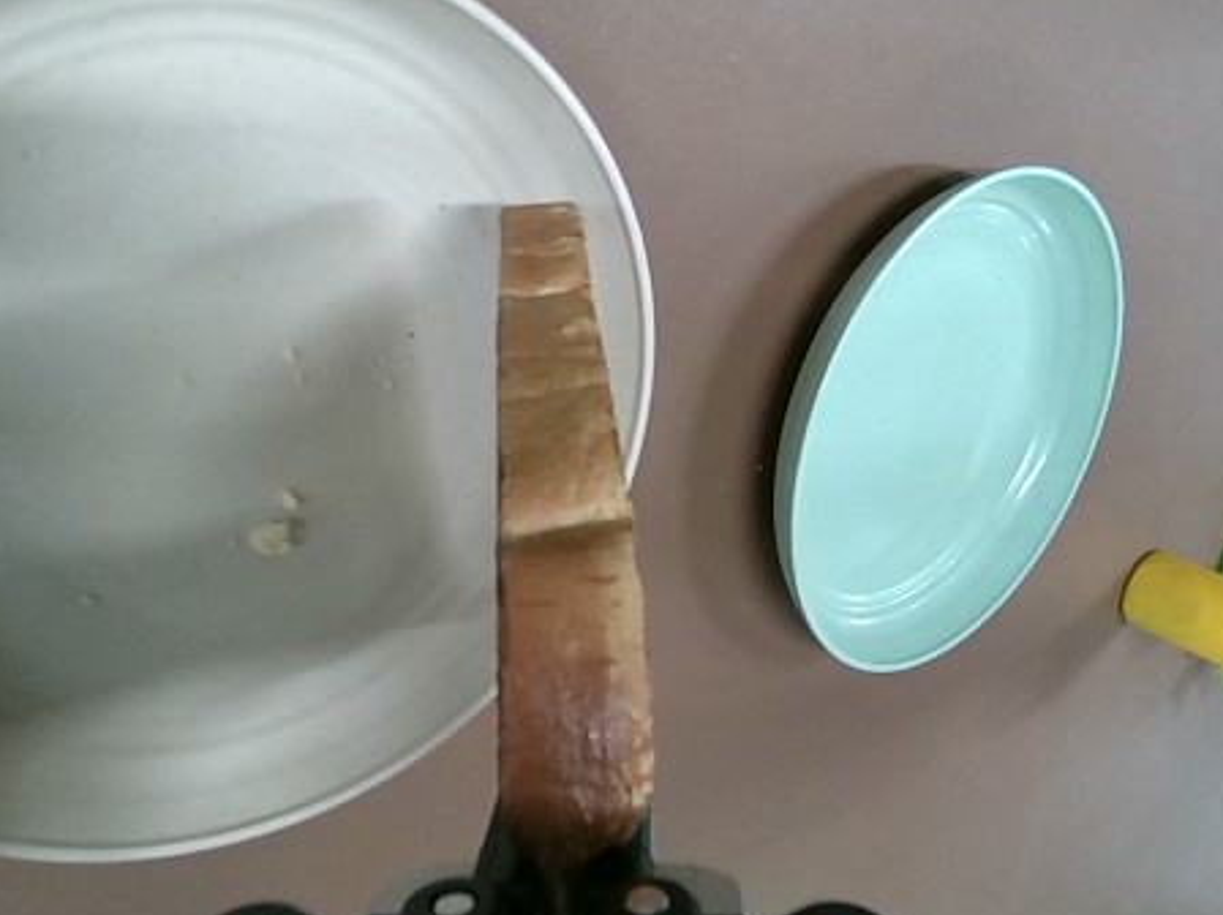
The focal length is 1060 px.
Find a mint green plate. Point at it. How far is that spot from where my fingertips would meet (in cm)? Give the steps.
Where the fingertips would meet: pixel (574, 821), depth ≈ 16.4 cm
Mint green plate: pixel (949, 404), depth ≈ 42.0 cm
Ahead = object depth − fingertip depth = 42.0 − 16.4 = 25.6 cm
Right of the fingertips ≈ 13.3 cm
Down from the fingertips ≈ -6.9 cm
Distance = √(ahead² + right² + down²) = √(25.6² + 13.3² + (-6.9)²) = 29.7 cm
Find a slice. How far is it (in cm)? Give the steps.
Position in the image: (573, 676)
Edge pixels: (499, 537), (633, 537)
Span in the image = 633 − 499 = 134 px
Physical span ≈ 1.6 cm
Distance from the camera = focal length × physical span / span in the image = 1060 × 1.6 / 134 = 12.7 cm
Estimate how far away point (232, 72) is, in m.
0.20
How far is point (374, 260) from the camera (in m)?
0.24
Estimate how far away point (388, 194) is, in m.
0.24
